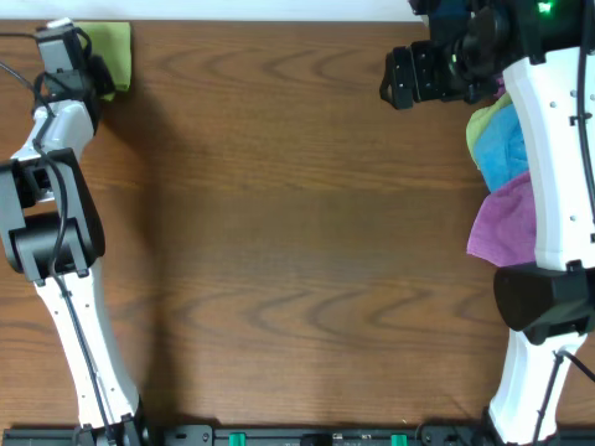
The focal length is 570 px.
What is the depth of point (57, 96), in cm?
79.2
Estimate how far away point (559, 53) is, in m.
0.452
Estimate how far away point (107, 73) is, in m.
0.947
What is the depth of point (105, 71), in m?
0.945
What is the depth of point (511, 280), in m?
0.529
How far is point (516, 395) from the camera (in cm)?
62.3
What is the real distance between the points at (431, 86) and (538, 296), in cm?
26.1
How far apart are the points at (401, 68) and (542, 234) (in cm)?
24.9
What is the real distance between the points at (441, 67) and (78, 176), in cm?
41.2
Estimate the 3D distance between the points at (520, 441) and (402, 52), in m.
0.470
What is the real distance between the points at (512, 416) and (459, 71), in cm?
39.0
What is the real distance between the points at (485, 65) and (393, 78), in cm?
11.5
